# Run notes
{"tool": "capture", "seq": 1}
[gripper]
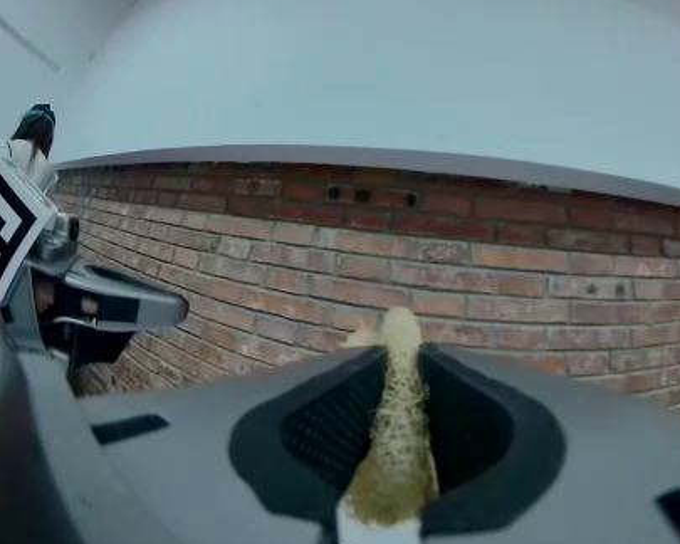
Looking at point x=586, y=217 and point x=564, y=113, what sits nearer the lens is point x=564, y=113.
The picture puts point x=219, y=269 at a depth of 0.704 metres.
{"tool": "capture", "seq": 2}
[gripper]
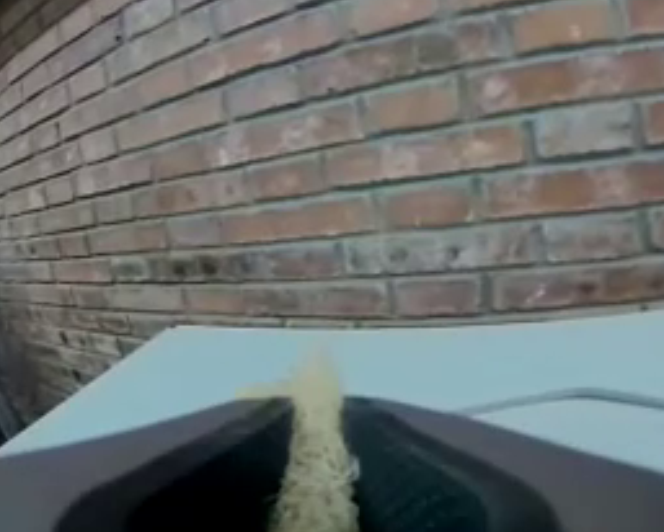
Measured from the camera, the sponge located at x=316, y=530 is 0.102 metres away.
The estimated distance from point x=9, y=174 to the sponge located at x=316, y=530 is 1.038 metres.
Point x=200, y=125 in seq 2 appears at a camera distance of 0.513 metres.
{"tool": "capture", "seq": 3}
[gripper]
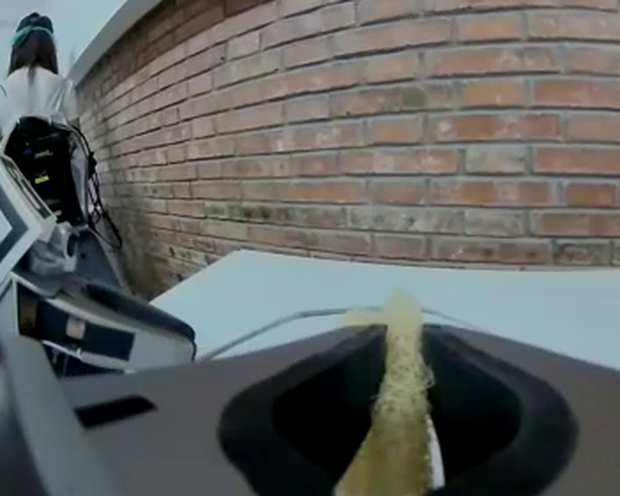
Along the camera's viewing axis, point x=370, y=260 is 0.578 metres out.
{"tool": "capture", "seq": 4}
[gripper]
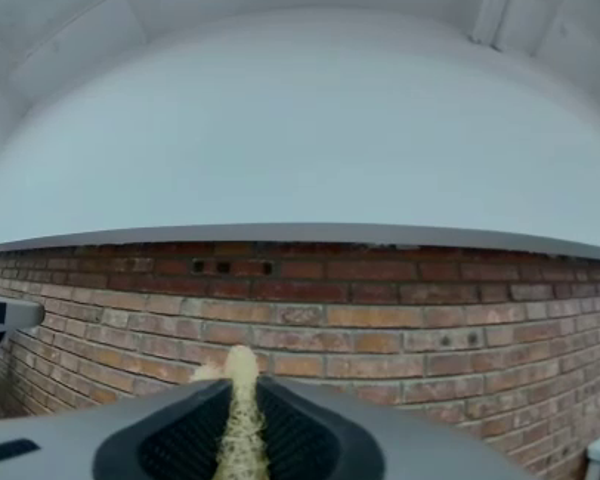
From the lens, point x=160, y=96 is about 0.706 metres away.
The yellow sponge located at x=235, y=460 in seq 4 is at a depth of 0.072 metres.
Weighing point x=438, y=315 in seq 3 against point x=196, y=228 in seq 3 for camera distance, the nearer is point x=438, y=315 in seq 3.
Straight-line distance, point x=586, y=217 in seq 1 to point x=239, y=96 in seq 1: 0.942 metres.
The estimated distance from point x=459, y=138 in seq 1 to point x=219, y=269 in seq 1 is 0.679 metres.
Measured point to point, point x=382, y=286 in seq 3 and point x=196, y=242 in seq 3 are 0.726 metres apart.
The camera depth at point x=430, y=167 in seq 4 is 0.529 metres.
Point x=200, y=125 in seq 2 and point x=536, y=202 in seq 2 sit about 0.451 metres from each other.
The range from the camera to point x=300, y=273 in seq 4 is 0.555 metres.
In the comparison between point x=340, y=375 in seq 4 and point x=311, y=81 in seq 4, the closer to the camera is point x=340, y=375 in seq 4.
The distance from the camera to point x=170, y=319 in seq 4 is 0.491 metres.
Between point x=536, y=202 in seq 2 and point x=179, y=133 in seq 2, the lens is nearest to point x=536, y=202 in seq 2.
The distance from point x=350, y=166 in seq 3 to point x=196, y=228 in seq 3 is 0.598 metres.
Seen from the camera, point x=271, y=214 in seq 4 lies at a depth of 0.465 metres.
